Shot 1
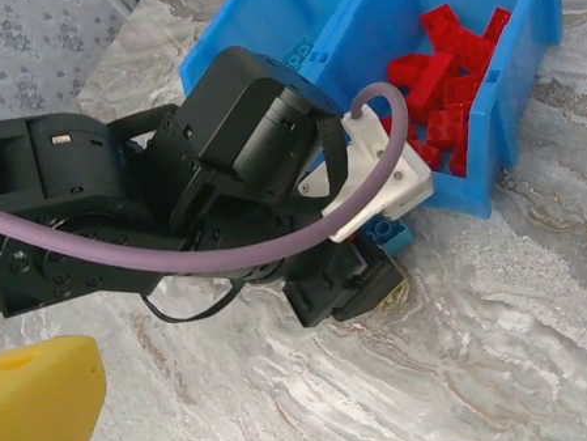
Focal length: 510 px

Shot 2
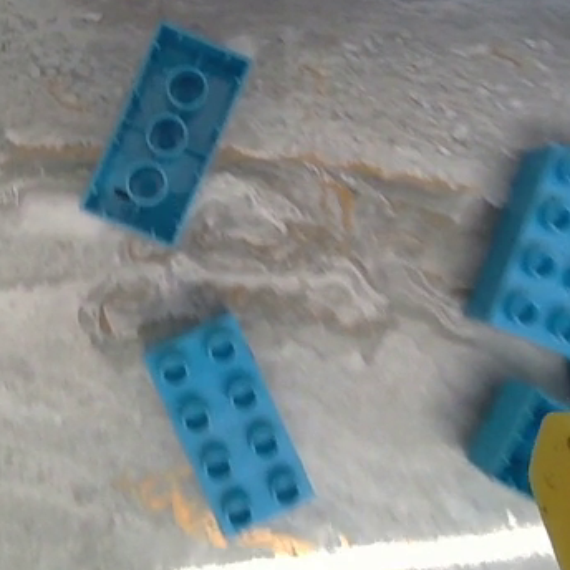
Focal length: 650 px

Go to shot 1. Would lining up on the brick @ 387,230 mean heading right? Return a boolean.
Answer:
True
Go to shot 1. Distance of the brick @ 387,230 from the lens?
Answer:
It's about 40.8 cm away.
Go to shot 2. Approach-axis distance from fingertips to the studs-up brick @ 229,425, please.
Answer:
Around 8.4 cm forward.
